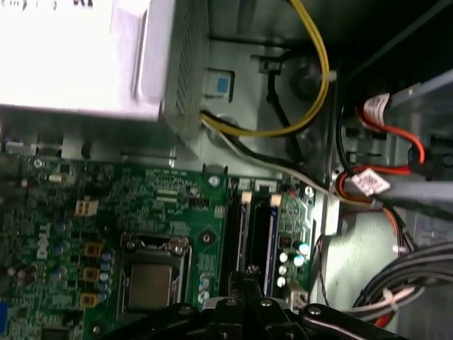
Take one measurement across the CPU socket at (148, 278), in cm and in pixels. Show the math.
True size: about 4.9 cm
Opposite edges: (120, 277), (187, 281)
Apparent size = sqrt((187 - 120)^2 + (281 - 277)^2) = 67 px
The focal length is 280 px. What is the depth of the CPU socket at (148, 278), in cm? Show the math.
Distance from the camera = focal length * true size / apparent size = 280 * 4.9 / 67 = 20.5 cm
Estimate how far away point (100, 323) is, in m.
0.207
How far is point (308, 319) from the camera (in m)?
0.103
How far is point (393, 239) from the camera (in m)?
0.235
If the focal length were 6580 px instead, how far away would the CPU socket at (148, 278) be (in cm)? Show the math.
Distance from the camera = focal length * true size / apparent size = 6580 * 4.9 / 67 = 481.2 cm
